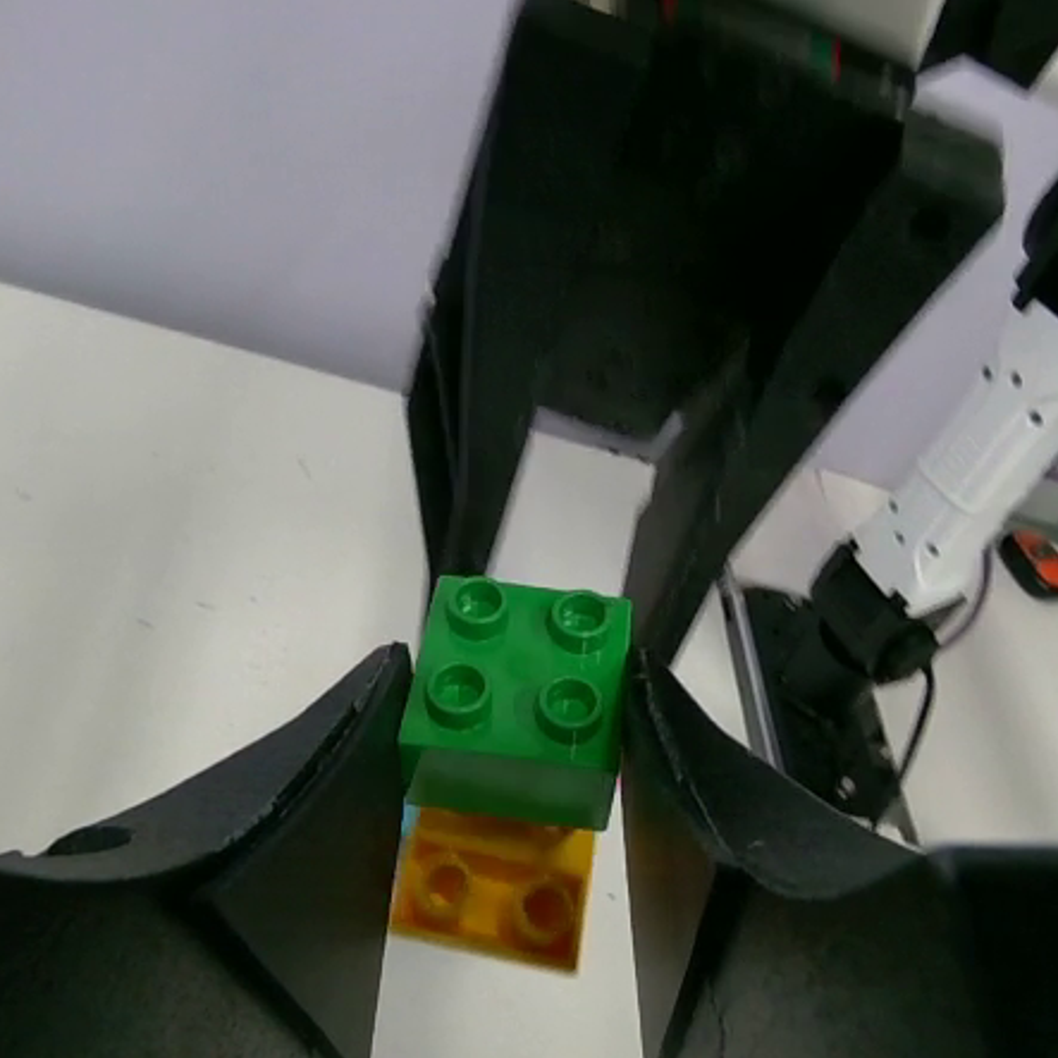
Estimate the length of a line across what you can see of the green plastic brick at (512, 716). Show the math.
Actual size ~ 3.5 cm
Opposite edges: (500, 815), (530, 588)
Size in pixels = sqrt((530 - 500)**2 + (815 - 588)**2) = 229 px
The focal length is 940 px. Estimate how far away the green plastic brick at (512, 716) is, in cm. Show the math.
Distance = focal length * actual size / size in pixels = 940 * 3.5 / 229 = 14.4 cm
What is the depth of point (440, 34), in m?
0.624
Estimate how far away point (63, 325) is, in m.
0.693
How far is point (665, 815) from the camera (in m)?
0.087
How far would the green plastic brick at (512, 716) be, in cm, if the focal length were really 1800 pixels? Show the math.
Distance = focal length * actual size / size in pixels = 1800 * 3.5 / 229 = 27.5 cm
